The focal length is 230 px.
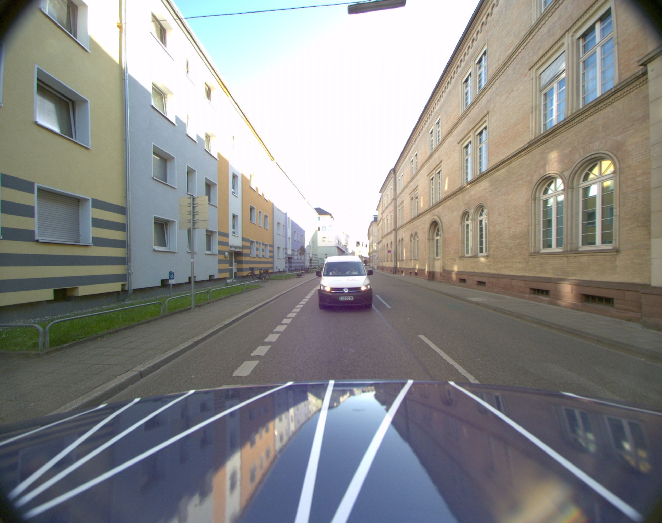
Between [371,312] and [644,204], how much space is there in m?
7.06

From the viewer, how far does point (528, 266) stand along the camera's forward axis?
8937 mm

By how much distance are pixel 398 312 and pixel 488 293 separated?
6342 millimetres

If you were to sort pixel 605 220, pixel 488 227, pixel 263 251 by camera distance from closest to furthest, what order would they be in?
1. pixel 605 220
2. pixel 488 227
3. pixel 263 251

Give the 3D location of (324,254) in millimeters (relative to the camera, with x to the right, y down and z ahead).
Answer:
(-2243, -2609, 66452)

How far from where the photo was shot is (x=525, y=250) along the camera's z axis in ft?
29.7

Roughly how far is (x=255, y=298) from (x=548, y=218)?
12.0 metres

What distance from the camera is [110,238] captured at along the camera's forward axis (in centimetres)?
730

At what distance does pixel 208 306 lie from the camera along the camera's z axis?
8195mm

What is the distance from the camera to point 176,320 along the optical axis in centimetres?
646

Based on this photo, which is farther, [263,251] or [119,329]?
[263,251]

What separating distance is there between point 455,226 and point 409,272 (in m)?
10.8

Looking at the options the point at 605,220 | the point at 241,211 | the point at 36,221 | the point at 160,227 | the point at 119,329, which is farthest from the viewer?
the point at 241,211

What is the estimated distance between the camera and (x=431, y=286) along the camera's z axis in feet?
51.2

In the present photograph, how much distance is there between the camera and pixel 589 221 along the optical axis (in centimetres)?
713

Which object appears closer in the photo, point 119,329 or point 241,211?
point 119,329

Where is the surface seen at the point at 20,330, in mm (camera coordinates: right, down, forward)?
(-6846, 1450, 5096)

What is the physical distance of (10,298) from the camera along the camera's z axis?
5014 millimetres

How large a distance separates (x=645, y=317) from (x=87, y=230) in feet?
46.0

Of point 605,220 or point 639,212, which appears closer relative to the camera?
point 639,212

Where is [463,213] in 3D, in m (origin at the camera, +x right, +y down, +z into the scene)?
(7.73, -3.00, 13.68)

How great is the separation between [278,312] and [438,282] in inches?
547

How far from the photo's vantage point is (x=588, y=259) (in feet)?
21.9
